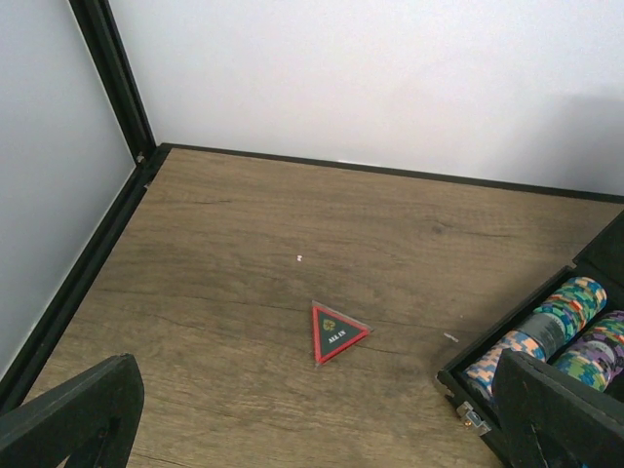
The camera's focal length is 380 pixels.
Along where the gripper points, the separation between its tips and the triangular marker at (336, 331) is 23.5 centimetres.
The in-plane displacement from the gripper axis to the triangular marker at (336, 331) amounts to 2.0 centimetres to the right and 17.3 centimetres down.
